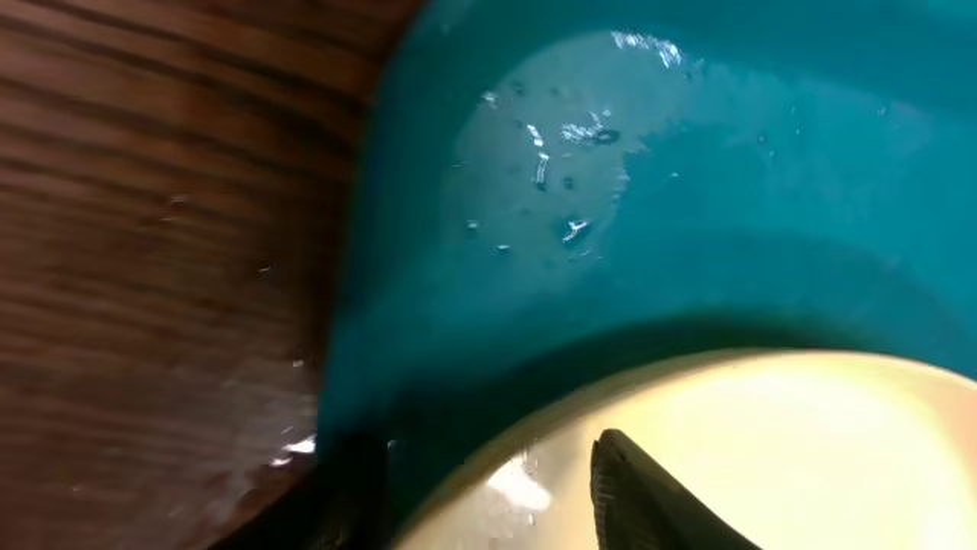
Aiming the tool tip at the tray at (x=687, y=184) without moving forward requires 0.040 metres right and 0.046 metres up.
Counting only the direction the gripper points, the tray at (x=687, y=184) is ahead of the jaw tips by 0.025 metres.
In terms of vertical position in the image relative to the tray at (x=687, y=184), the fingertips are further down.
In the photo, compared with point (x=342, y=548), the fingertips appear higher.
